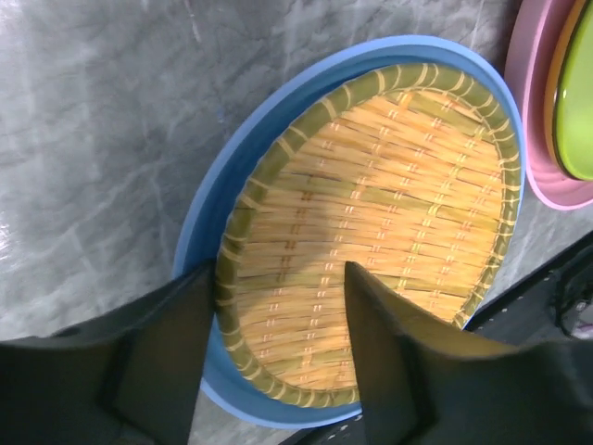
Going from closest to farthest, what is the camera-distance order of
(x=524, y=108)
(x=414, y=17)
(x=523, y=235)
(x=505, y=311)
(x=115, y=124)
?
(x=115, y=124) < (x=414, y=17) < (x=524, y=108) < (x=523, y=235) < (x=505, y=311)

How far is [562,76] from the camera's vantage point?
0.19 m

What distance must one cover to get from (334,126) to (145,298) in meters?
0.09

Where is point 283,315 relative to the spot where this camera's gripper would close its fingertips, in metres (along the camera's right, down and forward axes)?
(0.000, 0.023, 0.015)

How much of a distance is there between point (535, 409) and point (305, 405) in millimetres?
167

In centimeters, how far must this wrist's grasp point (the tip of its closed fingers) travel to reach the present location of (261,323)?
2.8

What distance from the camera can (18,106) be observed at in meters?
0.11

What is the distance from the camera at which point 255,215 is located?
13.1 centimetres

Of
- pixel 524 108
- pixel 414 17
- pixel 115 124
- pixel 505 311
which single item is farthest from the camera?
pixel 505 311

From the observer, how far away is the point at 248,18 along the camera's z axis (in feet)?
0.43

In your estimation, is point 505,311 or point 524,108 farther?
point 505,311

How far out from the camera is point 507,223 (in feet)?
0.68

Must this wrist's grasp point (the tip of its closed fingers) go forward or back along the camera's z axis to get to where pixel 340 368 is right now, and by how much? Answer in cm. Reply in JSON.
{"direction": "forward", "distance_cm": 4.8}

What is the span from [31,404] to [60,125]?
9.7cm

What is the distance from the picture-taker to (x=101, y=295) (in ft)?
0.47

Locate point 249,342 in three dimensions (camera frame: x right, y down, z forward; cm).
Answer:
(-2.0, 5.1, 15.7)

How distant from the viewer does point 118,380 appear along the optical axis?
0.07m

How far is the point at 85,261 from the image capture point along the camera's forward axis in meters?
0.14

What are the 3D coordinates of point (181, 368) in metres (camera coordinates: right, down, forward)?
(-0.033, 0.041, 0.103)

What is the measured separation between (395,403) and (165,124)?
0.380 ft

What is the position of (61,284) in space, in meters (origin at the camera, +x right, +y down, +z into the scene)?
(-0.088, 0.022, 0.136)

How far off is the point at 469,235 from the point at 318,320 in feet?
0.33

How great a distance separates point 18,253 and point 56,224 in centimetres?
1.6

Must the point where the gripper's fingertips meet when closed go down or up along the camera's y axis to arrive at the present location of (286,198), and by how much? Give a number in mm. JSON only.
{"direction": "up", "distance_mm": 28}

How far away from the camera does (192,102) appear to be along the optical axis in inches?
5.26

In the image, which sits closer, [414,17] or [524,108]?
[414,17]
